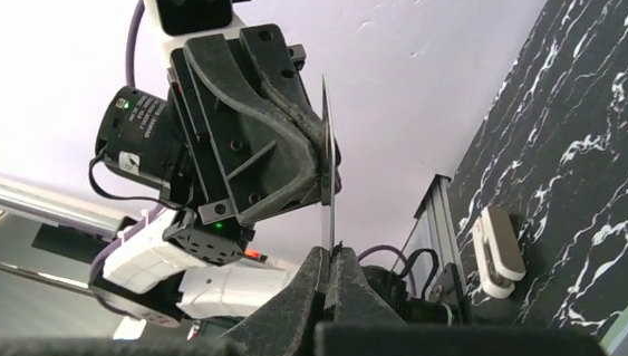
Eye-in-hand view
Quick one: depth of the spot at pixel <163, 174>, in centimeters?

33.6 cm

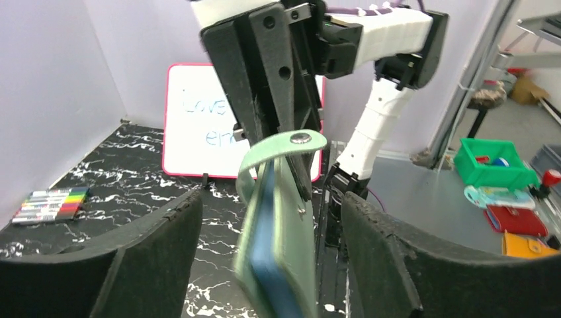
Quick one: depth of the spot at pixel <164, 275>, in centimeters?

9.7 cm

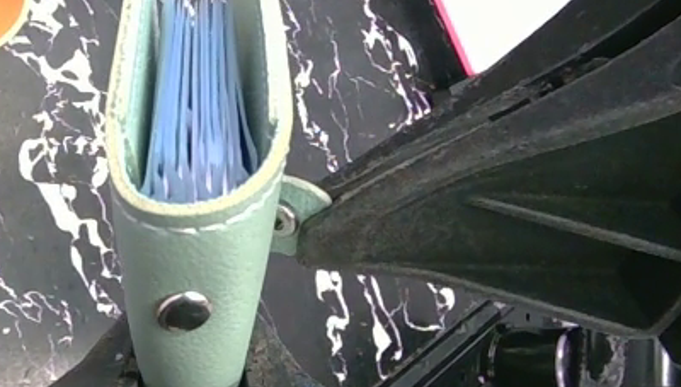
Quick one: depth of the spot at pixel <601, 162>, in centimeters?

15.4 cm

